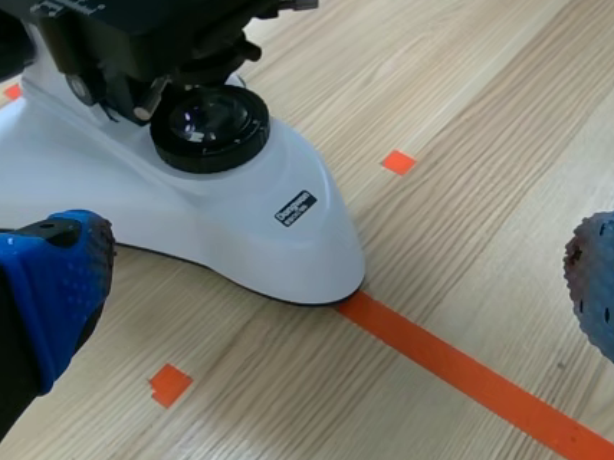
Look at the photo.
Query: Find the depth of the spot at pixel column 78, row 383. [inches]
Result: 11.8
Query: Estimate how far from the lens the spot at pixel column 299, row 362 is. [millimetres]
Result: 301
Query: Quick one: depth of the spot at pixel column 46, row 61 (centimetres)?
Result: 32.3
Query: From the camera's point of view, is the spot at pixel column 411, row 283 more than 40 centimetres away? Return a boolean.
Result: false
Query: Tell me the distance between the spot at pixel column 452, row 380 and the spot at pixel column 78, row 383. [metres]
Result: 0.198
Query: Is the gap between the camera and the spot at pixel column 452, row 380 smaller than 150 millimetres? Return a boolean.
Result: false
